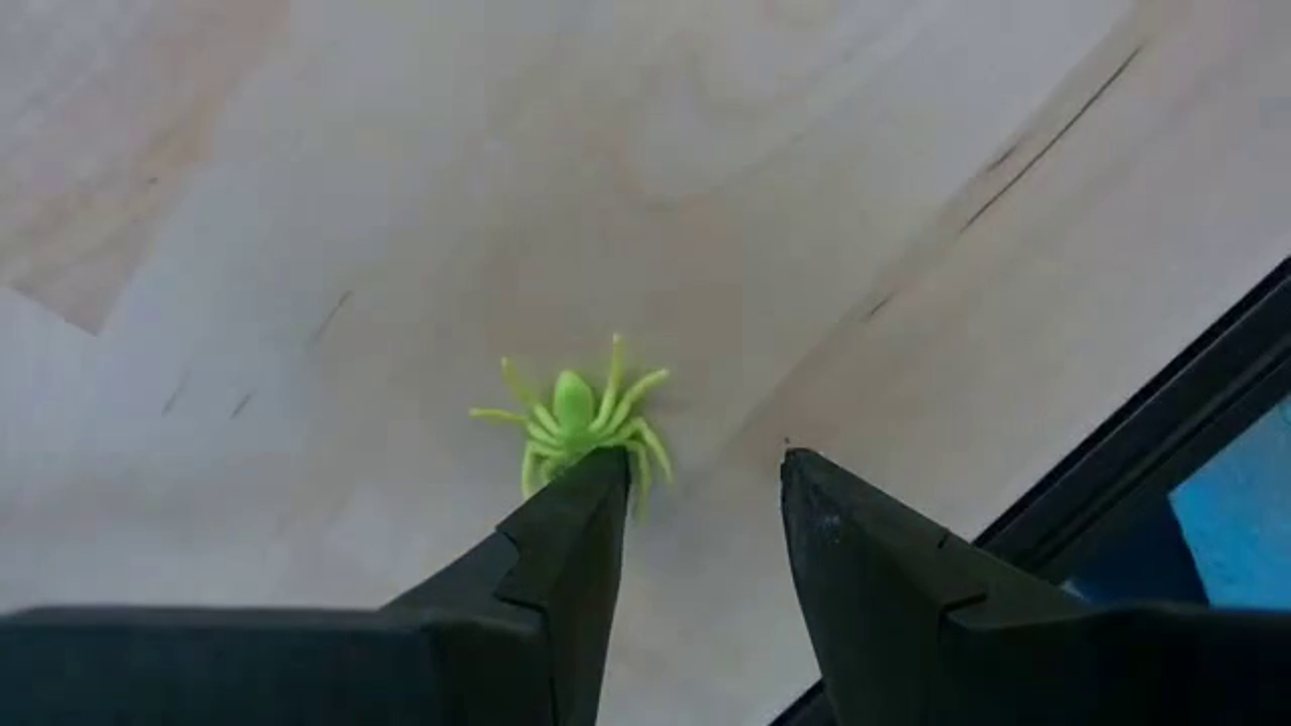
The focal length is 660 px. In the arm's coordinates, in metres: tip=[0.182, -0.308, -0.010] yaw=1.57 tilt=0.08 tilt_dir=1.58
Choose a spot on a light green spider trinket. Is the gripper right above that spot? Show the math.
Light green spider trinket: pixel (575, 416)
Spot straight below the gripper: (708, 478)
Offset right in the image ≈ -0.022 m
Offset up in the image ≈ 0.013 m
Image right, in the arm's axes = (cos(yaw), sin(yaw)) = (cos(1.57), sin(1.57)) = (0.001, 1.000)
Image up, in the arm's axes = (-sin(yaw), cos(yaw)) = (-1.000, 0.001)
Move = offset right × image right + offset up × image up = -0.022 × (0.001, 1.000) + 0.013 × (-1.000, 0.001) = (-0.013, -0.022) m
Target = tip + move = (0.182, -0.308) + (-0.013, -0.022) = (0.169, -0.330) m
Length of the move = √((-0.013)² + (-0.022)²) = 0.026 m
Lined up (within 0.02 m)? 0.026 ≥ 0.02, so no
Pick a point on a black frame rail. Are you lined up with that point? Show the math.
Black frame rail: pixel (1150, 432)
Spot straight below the gripper: (708, 478)
Offset right in the image ≈ 0.077 m
Offset up in the image ≈ 0.007 m
Image right, in the arm's axes = (cos(yaw), sin(yaw)) = (cos(1.57), sin(1.57)) = (0.001, 1.000)
Image up, in the arm's axes = (-sin(yaw), cos(yaw)) = (-1.000, 0.001)
Move = offset right × image right + offset up × image up = 0.077 × (0.001, 1.000) + 0.007 × (-1.000, 0.001) = (-0.007, 0.077) m
Target = tip + move = (0.182, -0.308) + (-0.007, 0.077) = (0.175, -0.231) m
Length of the move = √((-0.007)² + 0.077²) = 0.077 m
Lined up (within 0.02 m)? 0.077 ≥ 0.02, so no
